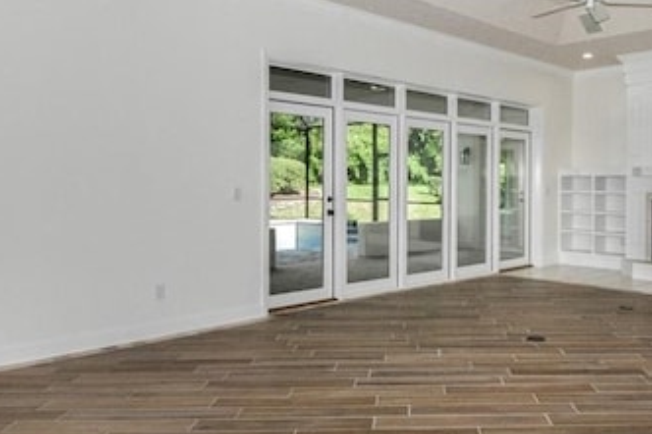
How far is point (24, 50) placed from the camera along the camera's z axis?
4.70 metres

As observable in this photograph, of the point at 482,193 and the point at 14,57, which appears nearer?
the point at 14,57

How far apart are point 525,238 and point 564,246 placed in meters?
0.80

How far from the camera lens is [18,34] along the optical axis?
4676 mm

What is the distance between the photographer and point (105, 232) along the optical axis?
5089mm

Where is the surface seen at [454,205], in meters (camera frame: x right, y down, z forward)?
(1.70, -0.16, 7.68)

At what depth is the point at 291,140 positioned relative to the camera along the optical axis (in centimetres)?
625

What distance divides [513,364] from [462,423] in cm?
114

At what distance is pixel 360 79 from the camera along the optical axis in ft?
21.7

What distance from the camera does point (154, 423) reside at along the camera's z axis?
3.52m

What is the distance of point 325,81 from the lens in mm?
6390

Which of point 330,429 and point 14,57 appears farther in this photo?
point 14,57

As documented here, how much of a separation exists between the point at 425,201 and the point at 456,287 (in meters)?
1.13

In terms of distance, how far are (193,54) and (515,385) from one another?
378cm

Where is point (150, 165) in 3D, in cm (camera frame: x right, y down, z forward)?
(-137, -43, 527)

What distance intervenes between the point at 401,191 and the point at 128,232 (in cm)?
306

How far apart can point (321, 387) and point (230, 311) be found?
6.66 feet

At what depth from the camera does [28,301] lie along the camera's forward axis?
4.81 m

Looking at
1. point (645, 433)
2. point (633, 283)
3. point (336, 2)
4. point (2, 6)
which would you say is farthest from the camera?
point (633, 283)

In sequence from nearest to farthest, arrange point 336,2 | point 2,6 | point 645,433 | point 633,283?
point 645,433 → point 2,6 → point 336,2 → point 633,283

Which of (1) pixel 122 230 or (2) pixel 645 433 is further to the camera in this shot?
(1) pixel 122 230

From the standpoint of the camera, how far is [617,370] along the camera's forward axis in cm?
391

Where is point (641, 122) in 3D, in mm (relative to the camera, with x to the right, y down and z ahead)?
(4440, -1324, 7765)
